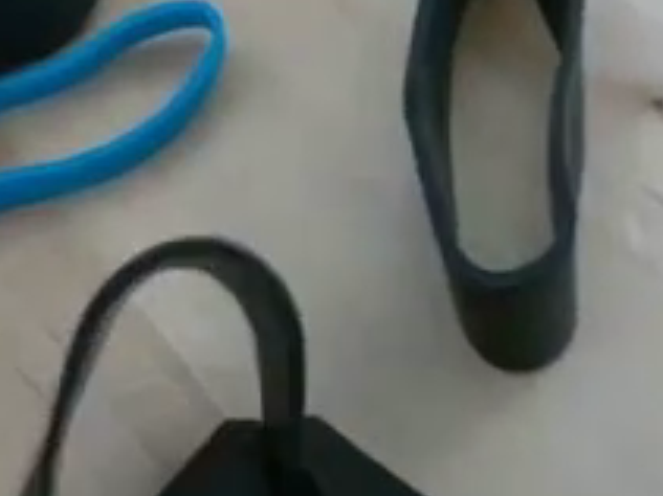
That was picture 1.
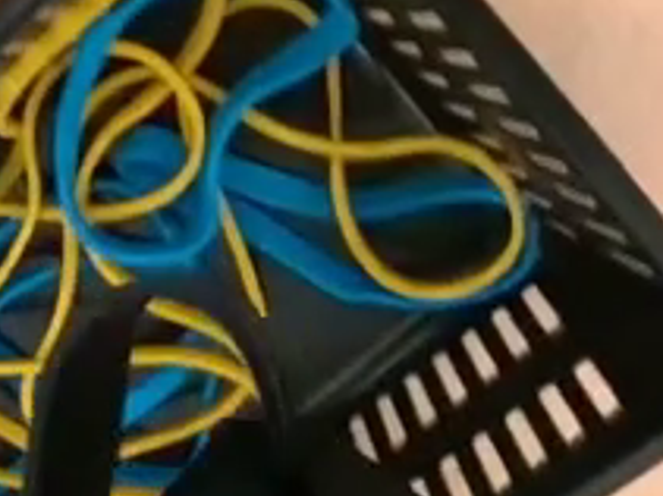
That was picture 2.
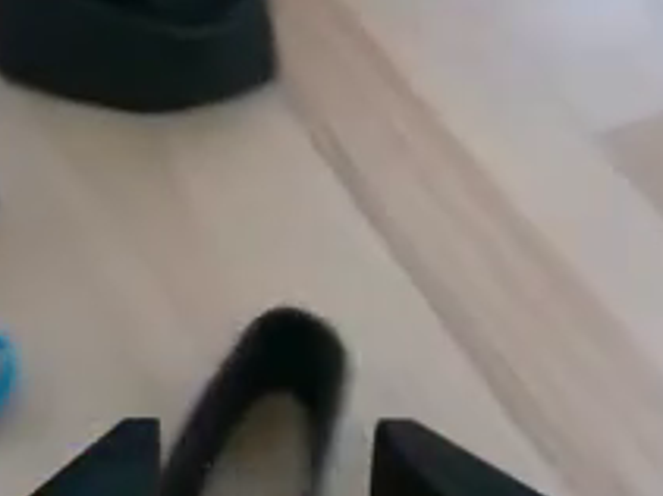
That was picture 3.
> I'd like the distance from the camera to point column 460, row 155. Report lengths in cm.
18.3
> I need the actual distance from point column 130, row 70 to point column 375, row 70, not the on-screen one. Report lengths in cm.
4.7
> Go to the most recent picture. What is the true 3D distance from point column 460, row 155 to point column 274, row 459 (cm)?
6.9
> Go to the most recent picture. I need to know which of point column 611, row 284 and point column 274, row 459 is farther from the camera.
point column 611, row 284
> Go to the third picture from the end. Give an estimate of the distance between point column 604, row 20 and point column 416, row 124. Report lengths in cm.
3.6
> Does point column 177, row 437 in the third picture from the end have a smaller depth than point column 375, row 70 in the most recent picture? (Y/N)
Y.
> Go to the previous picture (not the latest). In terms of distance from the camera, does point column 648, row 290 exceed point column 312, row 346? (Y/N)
N.
